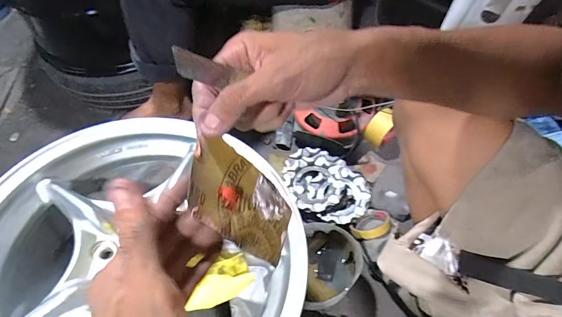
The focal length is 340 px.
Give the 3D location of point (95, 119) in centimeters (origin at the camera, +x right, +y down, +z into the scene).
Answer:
(-50.7, -10.5, 93.4)

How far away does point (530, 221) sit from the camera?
14.78 inches

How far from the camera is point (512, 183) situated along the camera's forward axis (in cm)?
38.3

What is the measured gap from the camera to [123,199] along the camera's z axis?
0.177 meters

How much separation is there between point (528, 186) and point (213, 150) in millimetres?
348

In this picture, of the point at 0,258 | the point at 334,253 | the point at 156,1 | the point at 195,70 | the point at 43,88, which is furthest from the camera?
the point at 43,88

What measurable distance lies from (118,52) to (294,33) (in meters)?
0.697

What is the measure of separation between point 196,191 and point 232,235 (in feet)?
0.141

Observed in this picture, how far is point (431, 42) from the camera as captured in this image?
0.929ft

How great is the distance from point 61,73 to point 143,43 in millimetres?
354

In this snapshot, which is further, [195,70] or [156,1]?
[156,1]

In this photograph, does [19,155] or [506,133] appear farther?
[19,155]

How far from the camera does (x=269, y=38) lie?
25.7 cm

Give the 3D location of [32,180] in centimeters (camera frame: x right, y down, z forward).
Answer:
(-33.4, 3.0, 45.9)

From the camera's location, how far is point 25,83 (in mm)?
1030

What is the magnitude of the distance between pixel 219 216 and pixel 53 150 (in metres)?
0.361

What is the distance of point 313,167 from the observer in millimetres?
808

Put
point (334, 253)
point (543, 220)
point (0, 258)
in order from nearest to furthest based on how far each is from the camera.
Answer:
point (543, 220)
point (0, 258)
point (334, 253)

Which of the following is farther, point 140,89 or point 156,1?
point 140,89

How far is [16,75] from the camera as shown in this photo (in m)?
1.052

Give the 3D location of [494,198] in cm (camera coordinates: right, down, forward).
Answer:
(24.3, 4.5, 38.9)

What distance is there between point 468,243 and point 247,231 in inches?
12.22

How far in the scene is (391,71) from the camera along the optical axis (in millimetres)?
279
